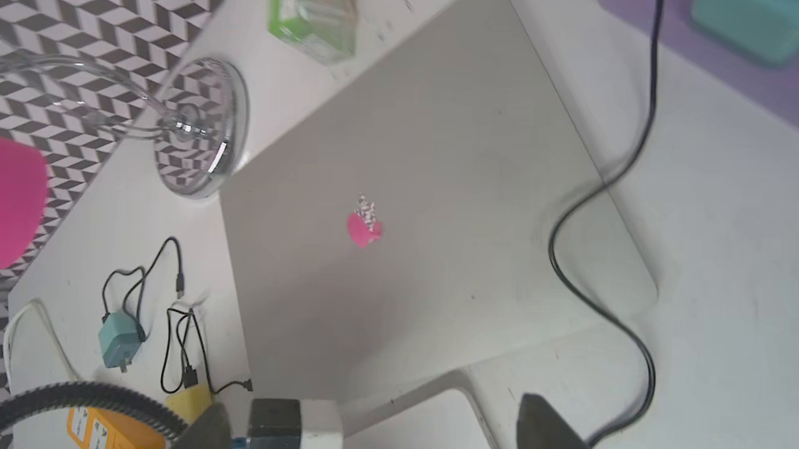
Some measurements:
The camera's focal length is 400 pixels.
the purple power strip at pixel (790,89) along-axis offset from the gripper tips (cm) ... 11.4
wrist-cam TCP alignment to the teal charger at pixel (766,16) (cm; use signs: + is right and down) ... 15.1, -7.5
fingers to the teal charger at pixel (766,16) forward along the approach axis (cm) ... 10.0
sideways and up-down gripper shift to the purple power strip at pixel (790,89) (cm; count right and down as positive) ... 18.7, -4.7
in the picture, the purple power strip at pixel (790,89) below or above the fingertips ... above
